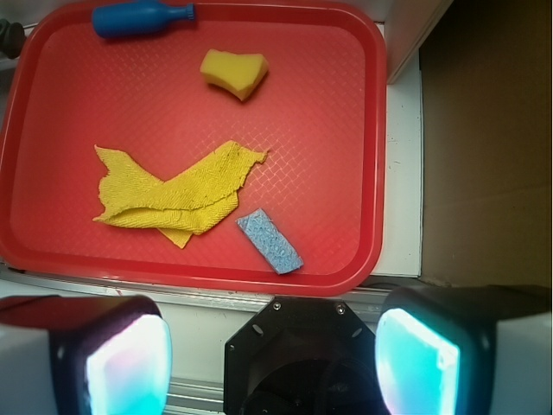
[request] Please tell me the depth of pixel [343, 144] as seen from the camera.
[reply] About 30.9 cm.
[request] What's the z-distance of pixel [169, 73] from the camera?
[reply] About 31.7 cm.
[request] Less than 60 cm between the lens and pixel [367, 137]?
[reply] Yes.
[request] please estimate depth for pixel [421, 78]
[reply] About 31.2 cm.
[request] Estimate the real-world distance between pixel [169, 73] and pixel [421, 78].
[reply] About 28.6 cm.
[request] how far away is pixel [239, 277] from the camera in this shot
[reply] About 29.0 cm.
